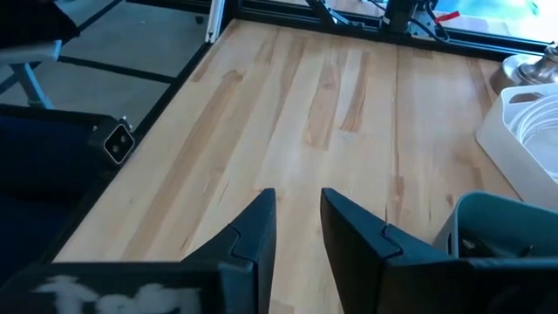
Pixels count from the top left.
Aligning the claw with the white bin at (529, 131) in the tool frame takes 34 cm to the right and 5 cm down.
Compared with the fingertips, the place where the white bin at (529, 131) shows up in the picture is higher.
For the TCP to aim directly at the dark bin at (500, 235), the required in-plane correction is 24 cm to the right and 14 cm down.
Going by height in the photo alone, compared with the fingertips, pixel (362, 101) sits higher.
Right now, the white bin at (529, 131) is 45 cm from the gripper tips.
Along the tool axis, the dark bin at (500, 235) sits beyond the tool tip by 17 cm.
